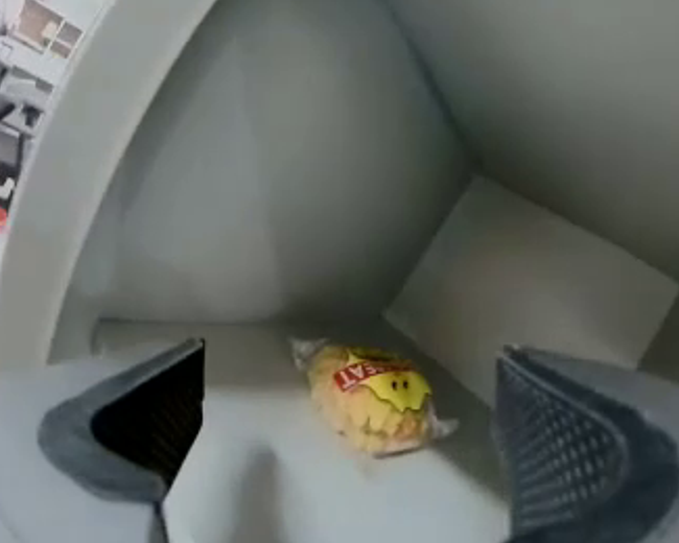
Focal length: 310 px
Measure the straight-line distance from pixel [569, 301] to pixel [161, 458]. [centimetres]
~38.5 centimetres

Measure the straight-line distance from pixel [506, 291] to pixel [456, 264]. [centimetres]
~7.0 centimetres

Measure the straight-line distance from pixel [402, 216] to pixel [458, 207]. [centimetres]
~12.1 centimetres

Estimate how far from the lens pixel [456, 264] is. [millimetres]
~391 millimetres

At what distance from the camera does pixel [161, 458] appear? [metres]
~0.069 metres

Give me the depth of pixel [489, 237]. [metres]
~0.370 metres

